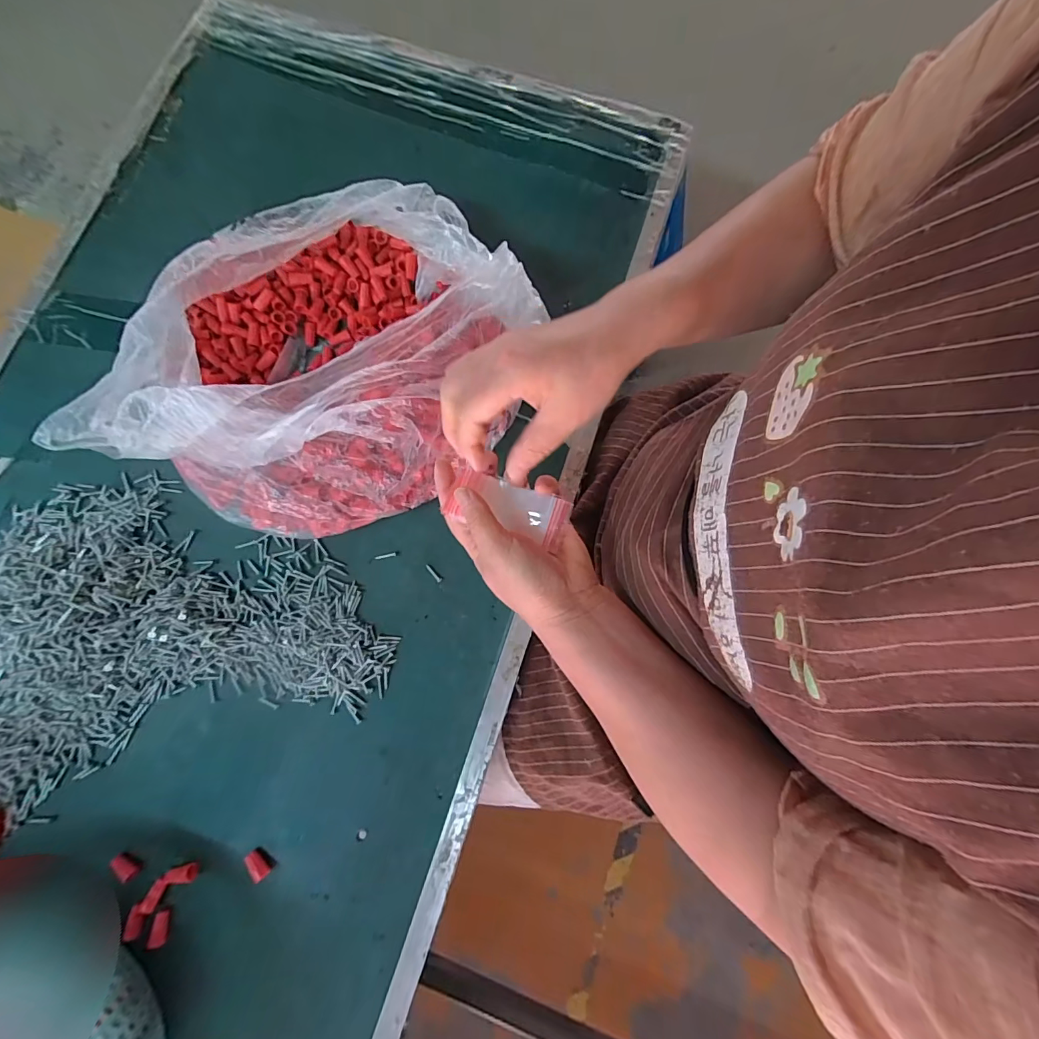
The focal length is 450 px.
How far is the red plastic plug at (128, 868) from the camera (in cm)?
36.8
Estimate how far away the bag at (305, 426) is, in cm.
40.7
